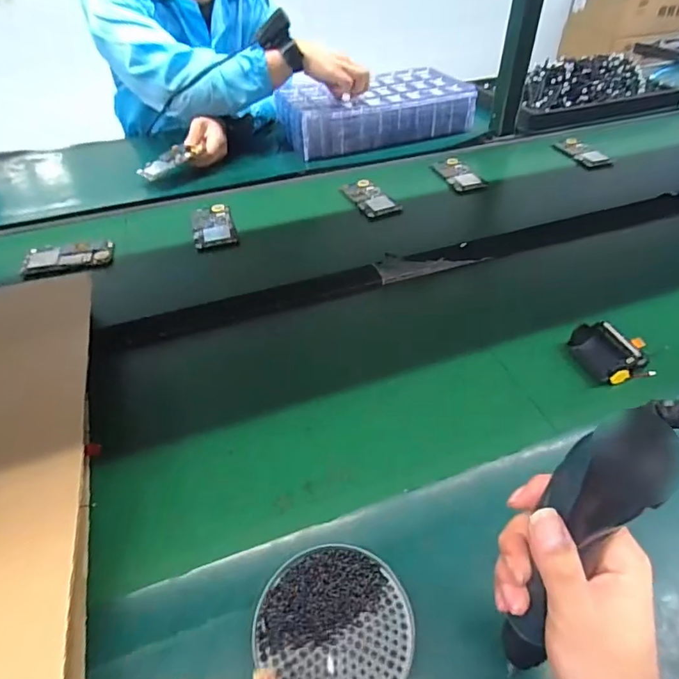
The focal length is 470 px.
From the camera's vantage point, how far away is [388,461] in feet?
1.51

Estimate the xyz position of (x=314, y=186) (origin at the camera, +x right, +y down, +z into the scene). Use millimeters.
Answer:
(-45, -276, 849)

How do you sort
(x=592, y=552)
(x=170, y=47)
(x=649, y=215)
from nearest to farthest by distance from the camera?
(x=592, y=552) → (x=649, y=215) → (x=170, y=47)

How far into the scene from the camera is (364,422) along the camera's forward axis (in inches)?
19.15

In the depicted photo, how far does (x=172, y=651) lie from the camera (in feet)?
1.15

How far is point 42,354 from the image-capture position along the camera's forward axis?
531 millimetres

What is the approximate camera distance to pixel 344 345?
0.61 metres

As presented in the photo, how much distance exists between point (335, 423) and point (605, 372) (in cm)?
30.0

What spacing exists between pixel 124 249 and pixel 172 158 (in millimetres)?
239

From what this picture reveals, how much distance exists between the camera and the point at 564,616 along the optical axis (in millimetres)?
234

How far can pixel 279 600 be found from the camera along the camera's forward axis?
0.36 m

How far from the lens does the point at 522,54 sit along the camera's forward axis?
0.86 m

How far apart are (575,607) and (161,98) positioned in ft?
3.25

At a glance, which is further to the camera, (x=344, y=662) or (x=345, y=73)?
(x=345, y=73)

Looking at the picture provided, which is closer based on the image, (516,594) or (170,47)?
(516,594)

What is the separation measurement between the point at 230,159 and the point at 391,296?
553 millimetres

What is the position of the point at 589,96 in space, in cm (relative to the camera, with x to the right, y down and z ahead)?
(55.6, -54.2, 103.5)

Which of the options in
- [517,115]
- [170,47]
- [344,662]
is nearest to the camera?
[344,662]

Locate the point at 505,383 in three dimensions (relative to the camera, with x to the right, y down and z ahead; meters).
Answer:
(0.185, 0.048, 0.525)

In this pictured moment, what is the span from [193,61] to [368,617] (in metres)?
0.92

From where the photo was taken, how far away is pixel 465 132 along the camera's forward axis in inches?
39.46

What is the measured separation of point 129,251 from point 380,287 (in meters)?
0.39
